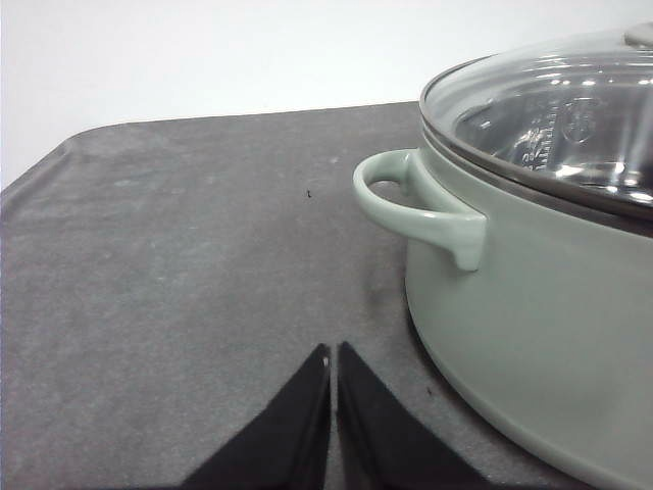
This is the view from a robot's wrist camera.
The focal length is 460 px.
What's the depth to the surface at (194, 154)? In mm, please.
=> The surface at (194, 154) sits 602 mm from the camera.
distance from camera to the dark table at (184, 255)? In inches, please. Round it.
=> The dark table at (184, 255) sits 16 in from the camera.
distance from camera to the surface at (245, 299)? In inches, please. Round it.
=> Along the camera's viewing axis, the surface at (245, 299) is 13 in out.
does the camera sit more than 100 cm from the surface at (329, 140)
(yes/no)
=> No.
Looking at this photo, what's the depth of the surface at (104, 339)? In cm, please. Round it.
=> The surface at (104, 339) has a depth from the camera of 32 cm.
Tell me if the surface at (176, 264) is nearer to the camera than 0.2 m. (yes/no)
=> No.
